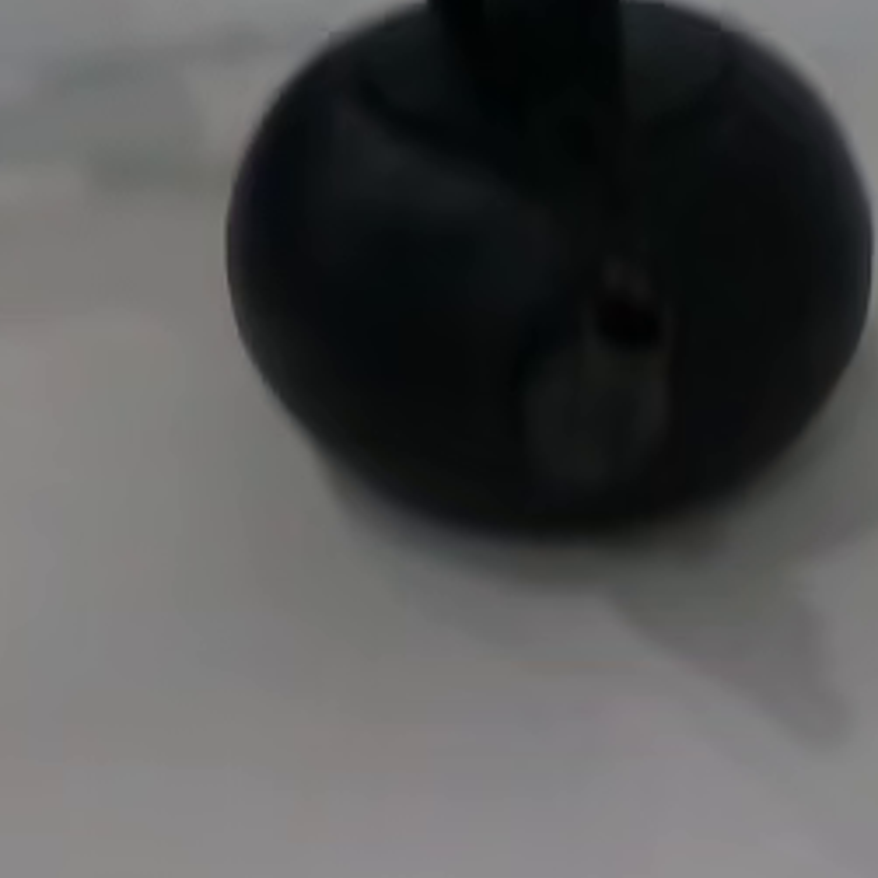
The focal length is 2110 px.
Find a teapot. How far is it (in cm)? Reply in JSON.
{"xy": [550, 264], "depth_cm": 37.5}
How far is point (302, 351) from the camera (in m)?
0.403
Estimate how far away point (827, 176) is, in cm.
41.5
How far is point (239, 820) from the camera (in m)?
0.361
